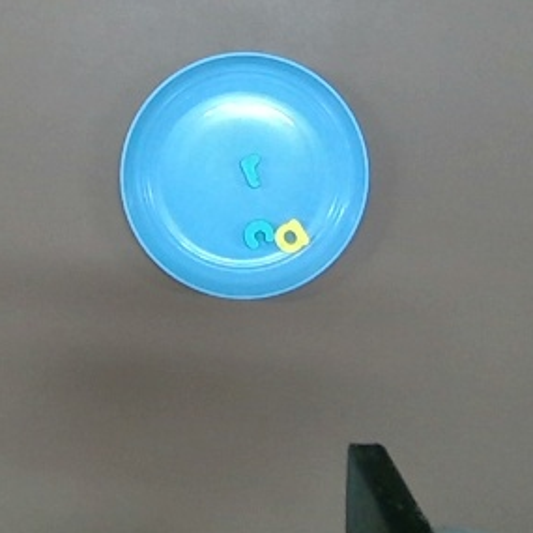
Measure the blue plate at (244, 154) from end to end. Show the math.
True size ~ 19.7 cm
Edge pixels: (244, 53), (244, 298)
Apparent size = 298 - 53 = 245 px
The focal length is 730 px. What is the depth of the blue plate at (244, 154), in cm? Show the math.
Distance from the camera = focal length * true size / apparent size = 730 * 19.7 / 245 = 58.7 cm
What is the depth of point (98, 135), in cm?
60.3
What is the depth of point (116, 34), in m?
0.595
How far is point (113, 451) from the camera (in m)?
0.628
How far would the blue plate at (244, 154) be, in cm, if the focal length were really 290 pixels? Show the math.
Distance from the camera = focal length * true size / apparent size = 290 * 19.7 / 245 = 23.3 cm
